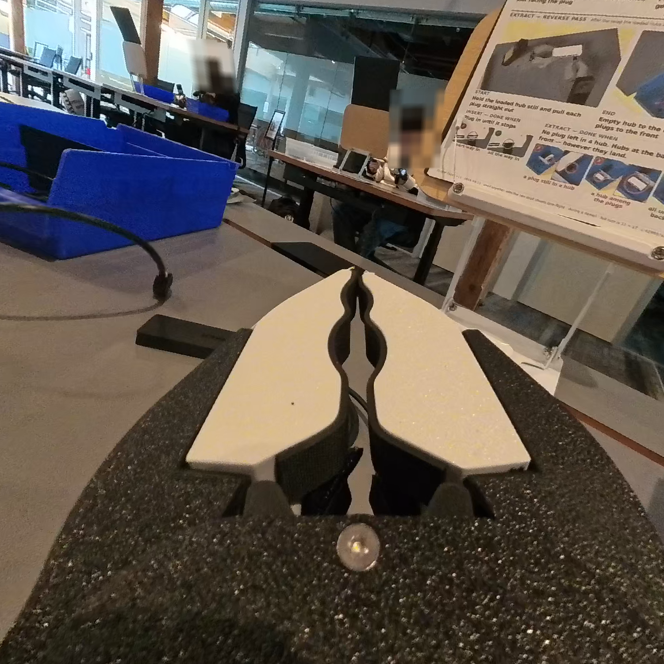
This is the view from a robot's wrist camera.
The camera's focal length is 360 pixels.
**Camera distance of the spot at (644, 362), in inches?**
Around 113.1 inches

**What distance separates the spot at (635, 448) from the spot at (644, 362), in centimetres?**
Around 350.9 centimetres

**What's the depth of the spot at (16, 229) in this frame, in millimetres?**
Around 330 millimetres

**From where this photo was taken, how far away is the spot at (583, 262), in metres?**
Around 3.079 metres

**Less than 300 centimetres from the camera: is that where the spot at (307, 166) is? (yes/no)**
Yes

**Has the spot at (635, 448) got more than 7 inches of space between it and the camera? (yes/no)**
Yes

